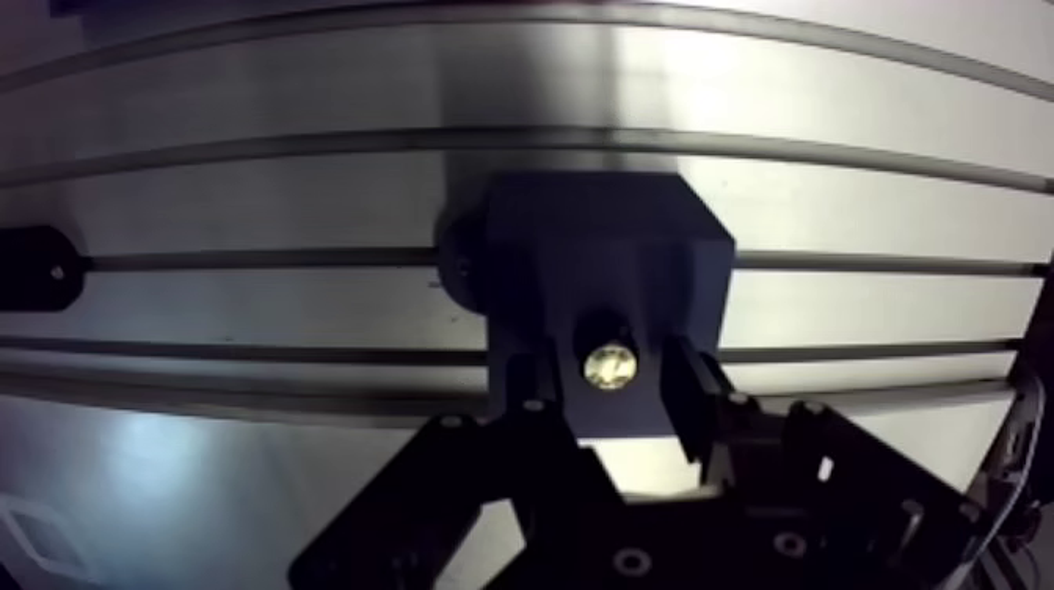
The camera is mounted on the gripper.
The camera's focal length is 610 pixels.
**Please work out how wide the bolt is.**
1.6 cm

**Depth-wise, which is further back, the bolt or the slotted table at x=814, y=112?**
the slotted table

**Depth to the dark blue block, please.**
17.0 cm

